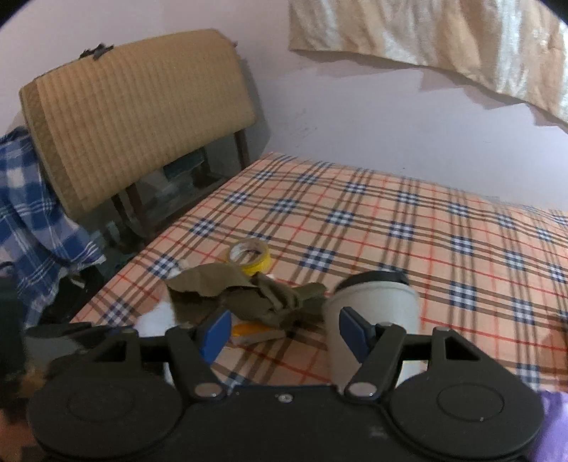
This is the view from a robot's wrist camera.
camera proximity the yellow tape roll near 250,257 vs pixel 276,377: Pixel 276,377.
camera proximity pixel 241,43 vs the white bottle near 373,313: The white bottle near 373,313.
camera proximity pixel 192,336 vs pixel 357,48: Pixel 192,336.
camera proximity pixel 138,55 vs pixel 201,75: Pixel 138,55.
